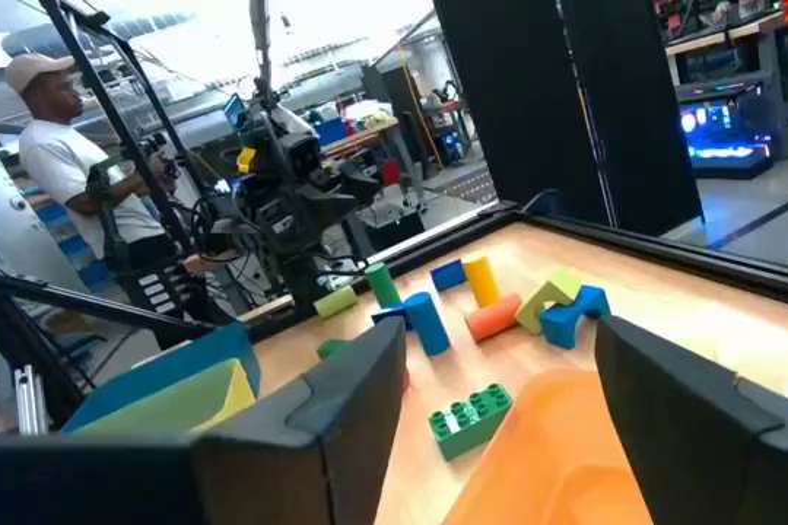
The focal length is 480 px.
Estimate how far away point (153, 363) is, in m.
0.615
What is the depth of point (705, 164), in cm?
313.1
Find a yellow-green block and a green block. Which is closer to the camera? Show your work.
Yellow-green block: at (561, 289), depth ≈ 45.3 cm
Green block: at (466, 425), depth ≈ 35.9 cm
Comparison: 35.9 < 45.3
Answer: green block
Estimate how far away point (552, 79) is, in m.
1.400
